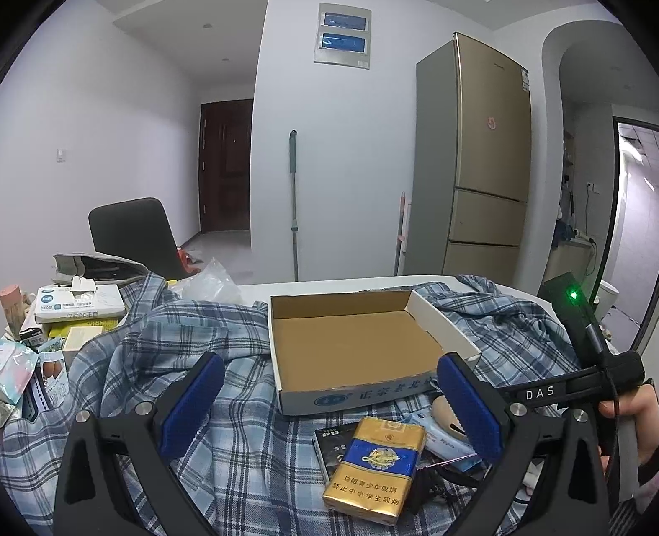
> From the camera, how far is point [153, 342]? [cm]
Roughly 22.9 centimeters from the viewpoint.
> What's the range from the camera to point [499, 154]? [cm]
95.4 centimeters.
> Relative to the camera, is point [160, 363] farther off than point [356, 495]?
Yes
